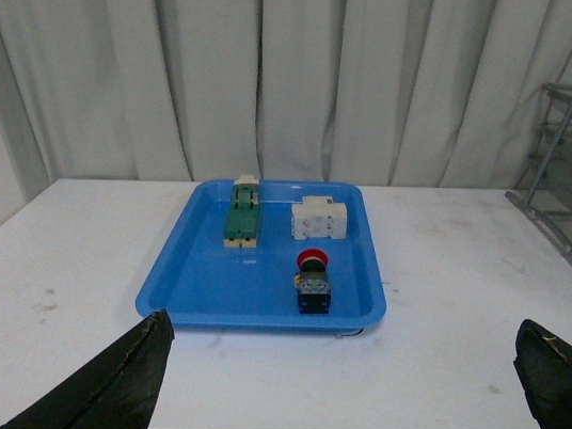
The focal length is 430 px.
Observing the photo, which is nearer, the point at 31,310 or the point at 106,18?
the point at 31,310

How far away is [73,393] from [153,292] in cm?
40.9

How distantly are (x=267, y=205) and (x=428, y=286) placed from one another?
11.50 inches

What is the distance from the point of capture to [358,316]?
18.41 inches

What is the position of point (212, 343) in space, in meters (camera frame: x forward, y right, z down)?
(0.440, -0.076, 0.133)

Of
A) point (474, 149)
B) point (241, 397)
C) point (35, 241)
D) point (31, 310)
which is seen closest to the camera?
point (241, 397)

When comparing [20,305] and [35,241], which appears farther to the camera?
[35,241]

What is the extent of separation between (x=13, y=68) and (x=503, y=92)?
73.9cm

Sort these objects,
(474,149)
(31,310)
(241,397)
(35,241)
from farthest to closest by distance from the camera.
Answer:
(474,149), (35,241), (31,310), (241,397)

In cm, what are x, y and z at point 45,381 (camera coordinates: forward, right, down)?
(40.0, -22.6, 15.7)

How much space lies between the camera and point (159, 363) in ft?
0.306

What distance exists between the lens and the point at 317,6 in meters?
0.586

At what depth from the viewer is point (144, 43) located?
0.620 metres

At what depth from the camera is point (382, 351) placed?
0.429 metres

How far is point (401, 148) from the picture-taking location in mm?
712

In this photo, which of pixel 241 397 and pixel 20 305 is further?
pixel 20 305

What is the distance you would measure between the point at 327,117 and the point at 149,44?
282 millimetres

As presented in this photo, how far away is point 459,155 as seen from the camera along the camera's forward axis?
2.321 ft

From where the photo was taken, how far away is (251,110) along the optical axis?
67.2 centimetres

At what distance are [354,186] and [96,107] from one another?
43.0 cm

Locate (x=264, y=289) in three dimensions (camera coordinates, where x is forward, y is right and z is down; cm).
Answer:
(51.4, -2.6, 9.1)

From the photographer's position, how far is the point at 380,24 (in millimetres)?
585

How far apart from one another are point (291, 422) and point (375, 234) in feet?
1.083
